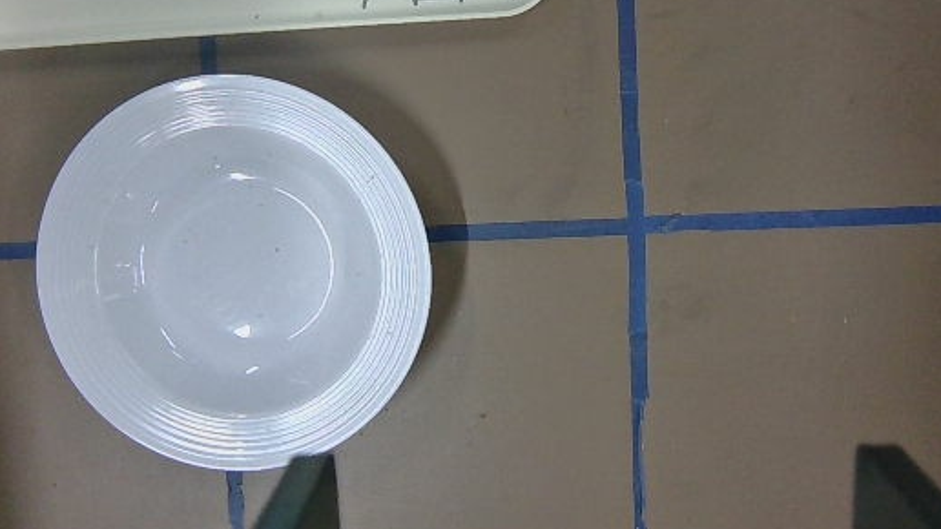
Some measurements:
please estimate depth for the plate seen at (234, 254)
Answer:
50.1 cm
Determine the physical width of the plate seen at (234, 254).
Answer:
22.3 cm
